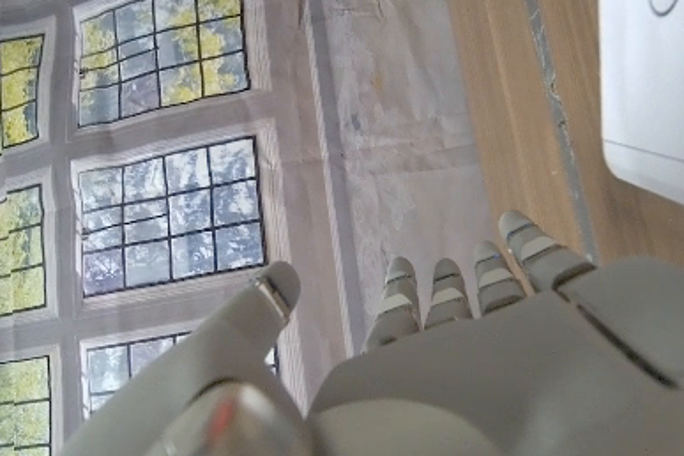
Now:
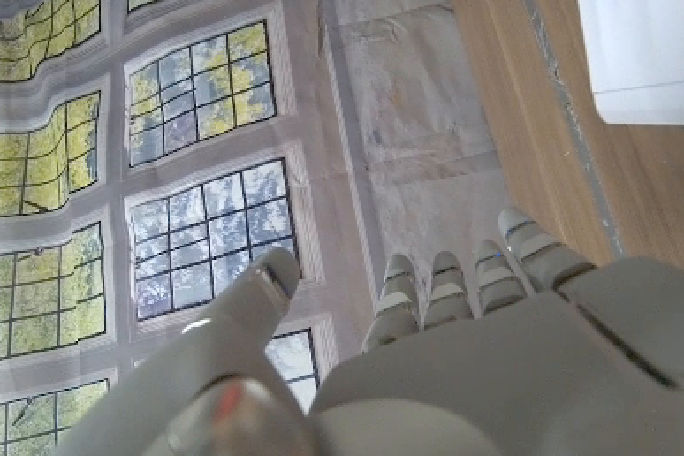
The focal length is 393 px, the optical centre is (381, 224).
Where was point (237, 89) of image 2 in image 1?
[206, 54]
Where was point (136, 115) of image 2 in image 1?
[88, 69]
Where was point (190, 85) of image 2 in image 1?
[151, 43]
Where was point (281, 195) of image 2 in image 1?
[250, 176]
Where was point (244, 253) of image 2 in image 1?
[207, 234]
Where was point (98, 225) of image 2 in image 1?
[38, 187]
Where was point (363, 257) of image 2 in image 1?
[331, 248]
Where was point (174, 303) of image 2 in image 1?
[126, 281]
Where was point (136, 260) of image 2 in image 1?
[83, 231]
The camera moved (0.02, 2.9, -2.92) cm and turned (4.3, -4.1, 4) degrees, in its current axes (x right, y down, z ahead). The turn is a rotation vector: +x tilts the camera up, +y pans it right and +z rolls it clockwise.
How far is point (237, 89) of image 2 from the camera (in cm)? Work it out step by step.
Match in image 1: (206, 54)
Lens distortion: small, but non-square pixels can throw off triangulation
Depth ≈ 61.4 cm
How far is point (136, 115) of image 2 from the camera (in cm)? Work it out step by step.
Match in image 1: (88, 69)
Lens distortion: small, but non-square pixels can throw off triangulation
Depth ≈ 65.4 cm
